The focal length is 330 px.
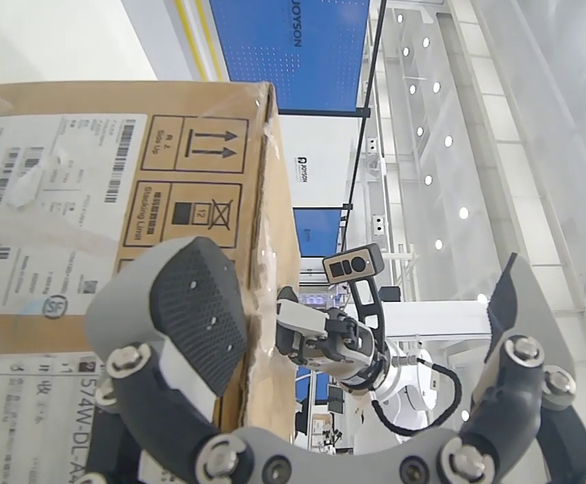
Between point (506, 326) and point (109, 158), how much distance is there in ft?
0.60

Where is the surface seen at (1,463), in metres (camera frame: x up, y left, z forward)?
(-0.075, 0.099, 0.117)

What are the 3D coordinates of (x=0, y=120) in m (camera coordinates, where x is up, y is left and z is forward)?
(0.063, 0.152, 0.184)

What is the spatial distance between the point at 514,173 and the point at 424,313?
110.14 inches

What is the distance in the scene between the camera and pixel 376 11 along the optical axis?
193.6cm

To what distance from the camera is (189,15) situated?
6.302ft

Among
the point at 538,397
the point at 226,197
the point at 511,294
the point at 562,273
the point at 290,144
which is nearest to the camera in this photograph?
the point at 538,397

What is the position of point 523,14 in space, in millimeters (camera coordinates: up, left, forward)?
(4050, -4009, 4996)

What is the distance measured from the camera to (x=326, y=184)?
129.11 inches

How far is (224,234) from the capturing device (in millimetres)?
147

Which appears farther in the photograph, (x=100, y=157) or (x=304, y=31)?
(x=304, y=31)

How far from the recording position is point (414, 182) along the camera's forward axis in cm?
751.8

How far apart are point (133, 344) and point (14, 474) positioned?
0.08 m

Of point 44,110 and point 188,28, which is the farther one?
point 188,28

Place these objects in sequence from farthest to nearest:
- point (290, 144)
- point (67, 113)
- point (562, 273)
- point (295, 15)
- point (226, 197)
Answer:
point (562, 273)
point (290, 144)
point (295, 15)
point (67, 113)
point (226, 197)

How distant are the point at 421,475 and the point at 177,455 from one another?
5.0 centimetres

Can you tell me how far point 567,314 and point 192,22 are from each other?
5.83 metres

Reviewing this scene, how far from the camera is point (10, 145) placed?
0.18 m

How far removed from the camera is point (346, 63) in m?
2.11

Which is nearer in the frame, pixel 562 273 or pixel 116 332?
pixel 116 332

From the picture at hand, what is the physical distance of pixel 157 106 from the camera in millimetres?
180

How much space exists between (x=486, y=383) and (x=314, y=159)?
9.903 feet

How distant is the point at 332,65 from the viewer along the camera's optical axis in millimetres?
2141
